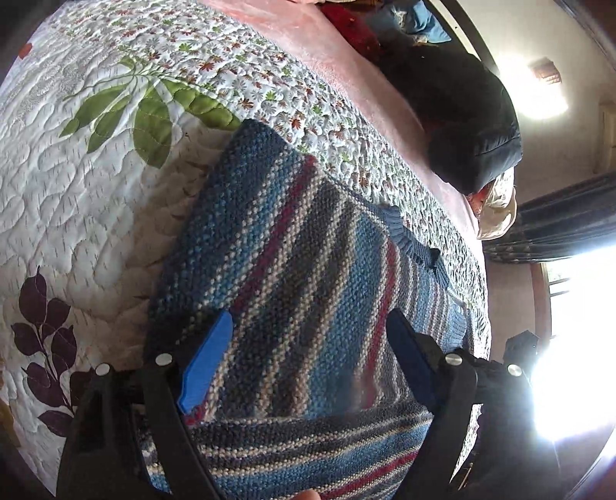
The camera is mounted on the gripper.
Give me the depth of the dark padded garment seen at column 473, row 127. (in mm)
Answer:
~356mm
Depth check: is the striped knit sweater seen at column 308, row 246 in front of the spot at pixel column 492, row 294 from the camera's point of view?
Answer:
Yes
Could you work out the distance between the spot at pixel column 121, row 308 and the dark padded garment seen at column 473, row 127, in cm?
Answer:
~59.5cm
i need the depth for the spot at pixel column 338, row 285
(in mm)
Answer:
~157mm
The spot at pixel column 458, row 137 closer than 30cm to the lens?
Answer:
No
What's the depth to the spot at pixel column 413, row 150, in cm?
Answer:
~41.6cm
